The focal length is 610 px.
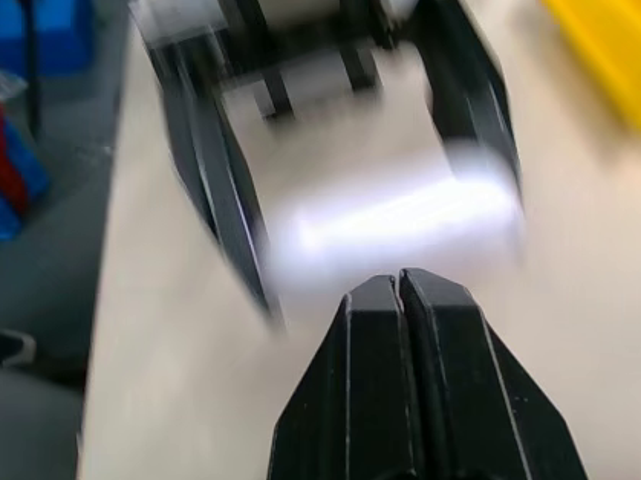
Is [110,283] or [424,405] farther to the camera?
[110,283]

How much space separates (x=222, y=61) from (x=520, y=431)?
115mm

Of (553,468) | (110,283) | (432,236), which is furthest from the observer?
(110,283)

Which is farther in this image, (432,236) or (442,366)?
(432,236)

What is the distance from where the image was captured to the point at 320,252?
0.132 m

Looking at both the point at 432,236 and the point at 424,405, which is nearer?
the point at 424,405

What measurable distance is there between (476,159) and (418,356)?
0.083m

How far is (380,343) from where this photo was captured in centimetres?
7.0

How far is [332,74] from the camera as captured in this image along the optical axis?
16.5cm

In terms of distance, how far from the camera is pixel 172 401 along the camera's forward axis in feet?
0.696

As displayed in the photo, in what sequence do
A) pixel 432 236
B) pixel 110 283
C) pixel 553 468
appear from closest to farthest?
pixel 553 468
pixel 432 236
pixel 110 283

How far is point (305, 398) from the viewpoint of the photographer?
0.227ft

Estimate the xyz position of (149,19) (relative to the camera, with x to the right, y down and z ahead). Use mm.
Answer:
(-38, -49, 138)

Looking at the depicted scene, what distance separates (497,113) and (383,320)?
3.34 inches

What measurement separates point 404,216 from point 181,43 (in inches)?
2.52

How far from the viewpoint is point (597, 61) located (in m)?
0.273

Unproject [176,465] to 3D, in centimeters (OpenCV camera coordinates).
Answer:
(-4.7, 7.4, 19.7)

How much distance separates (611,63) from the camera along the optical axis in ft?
0.883

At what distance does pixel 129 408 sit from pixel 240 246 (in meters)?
0.108

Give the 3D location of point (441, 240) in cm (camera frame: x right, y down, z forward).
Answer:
(2.6, 0.0, 12.7)

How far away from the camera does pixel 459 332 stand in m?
0.071

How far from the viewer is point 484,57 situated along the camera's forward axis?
5.78 inches

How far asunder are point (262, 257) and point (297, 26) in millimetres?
60
